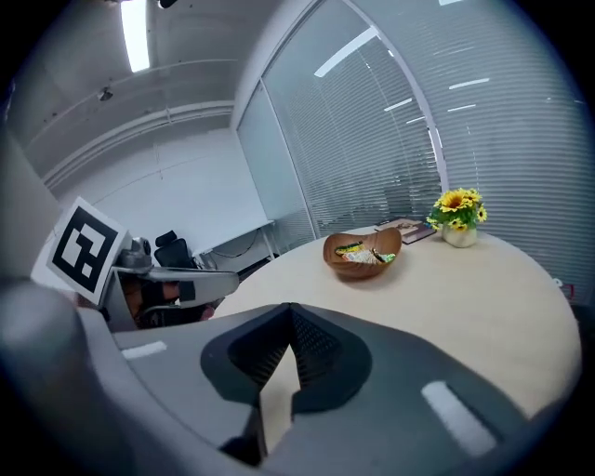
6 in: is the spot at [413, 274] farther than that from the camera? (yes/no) Yes
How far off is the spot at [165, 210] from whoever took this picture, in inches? 64.5 in
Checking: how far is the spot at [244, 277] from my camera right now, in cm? 221.9 cm
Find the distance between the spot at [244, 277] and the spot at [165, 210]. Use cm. 163.8 cm
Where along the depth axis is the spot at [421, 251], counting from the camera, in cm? 36.3 cm
